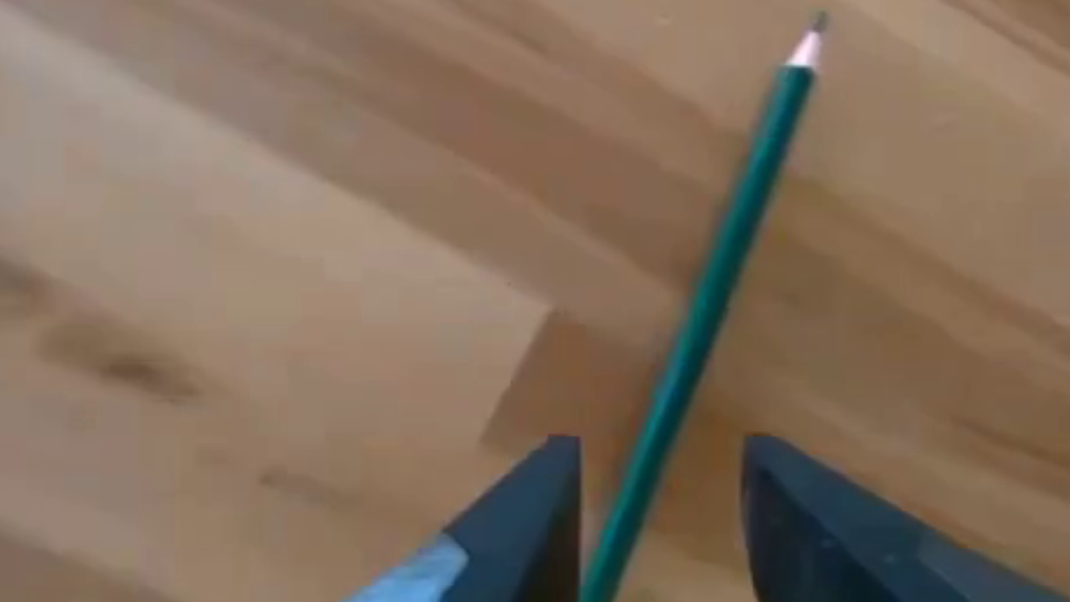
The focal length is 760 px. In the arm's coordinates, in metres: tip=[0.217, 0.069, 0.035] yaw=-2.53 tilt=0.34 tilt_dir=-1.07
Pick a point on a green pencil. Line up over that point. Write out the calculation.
Green pencil: at (707, 313)
Going straight down, the gripper lands at: (640, 416)
Gap right in the picture ≈ 0.014 m
Gap up in the picture ≈ 0.022 m
Picture right, in the arm's axes = (cos(yaw), sin(yaw)) = (cos(-2.53), sin(-2.53)) = (-0.819, -0.574)
Picture up, in the arm's axes = (-sin(yaw), cos(yaw)) = (0.574, -0.819)
Move = gap right · picture right + gap up · picture up = 0.014 · (-0.819, -0.574) + 0.022 · (0.574, -0.819) = (0.001, -0.026) m
Goal = tip + move = (0.217, 0.069) + (0.001, -0.026) = (0.218, 0.043) m
Length of the move = √(0.001² + (-0.026)²) = 0.026 m
Already lined up (within 0.02 m)? 0.026 ≥ 0.02, so no
